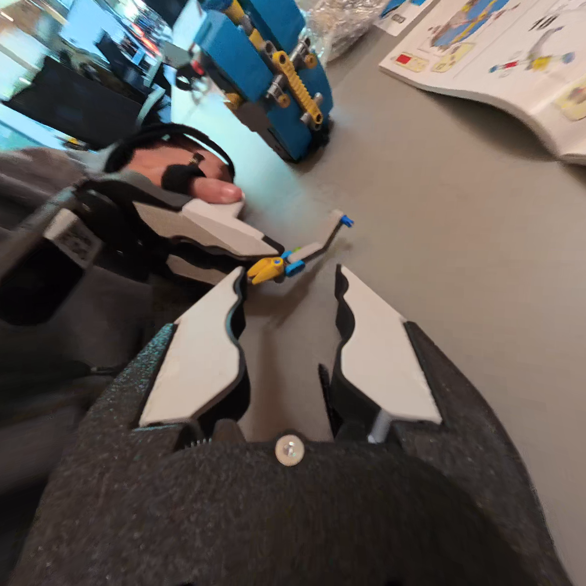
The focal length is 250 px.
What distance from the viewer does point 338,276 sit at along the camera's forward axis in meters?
0.125

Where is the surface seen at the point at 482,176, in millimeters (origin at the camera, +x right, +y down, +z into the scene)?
(108, -66, 140)

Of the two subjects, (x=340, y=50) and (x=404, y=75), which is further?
(x=340, y=50)

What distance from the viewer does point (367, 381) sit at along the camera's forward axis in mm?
70

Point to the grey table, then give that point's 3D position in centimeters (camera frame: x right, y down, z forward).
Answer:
[444,253], at (8.6, -2.2, 13.9)

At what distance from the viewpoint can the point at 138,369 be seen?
74 mm

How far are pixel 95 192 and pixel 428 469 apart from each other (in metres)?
0.223

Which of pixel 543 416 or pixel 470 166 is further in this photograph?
pixel 470 166

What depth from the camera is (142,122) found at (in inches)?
32.91

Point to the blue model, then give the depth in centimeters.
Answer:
[269,79], 17.6 centimeters

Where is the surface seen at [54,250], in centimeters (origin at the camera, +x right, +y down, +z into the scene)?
(-16.4, -3.0, 17.0)

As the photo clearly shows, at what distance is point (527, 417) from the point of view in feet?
0.328

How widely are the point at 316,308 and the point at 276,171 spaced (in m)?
0.174

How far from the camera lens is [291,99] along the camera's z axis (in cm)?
19.1

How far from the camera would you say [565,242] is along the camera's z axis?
0.110m

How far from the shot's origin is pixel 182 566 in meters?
0.038

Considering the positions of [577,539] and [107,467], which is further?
[577,539]

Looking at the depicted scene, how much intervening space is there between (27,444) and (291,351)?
241 mm

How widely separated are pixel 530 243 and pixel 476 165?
0.189ft
